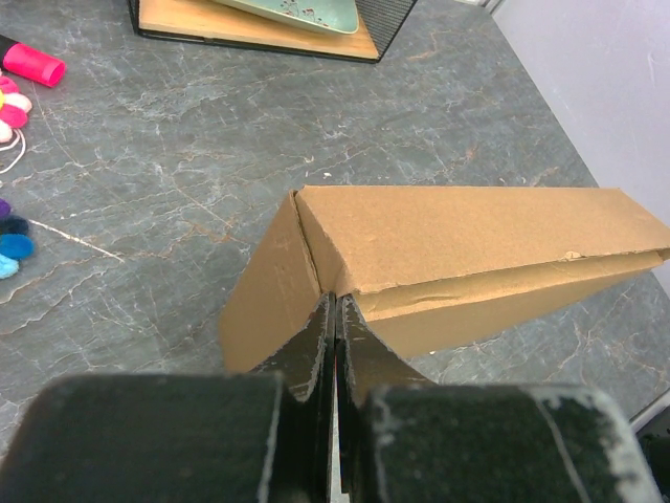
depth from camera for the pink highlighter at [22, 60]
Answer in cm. 31.9 cm
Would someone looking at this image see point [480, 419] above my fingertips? no
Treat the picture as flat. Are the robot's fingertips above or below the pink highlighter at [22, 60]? below
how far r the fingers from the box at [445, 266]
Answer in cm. 4.6 cm
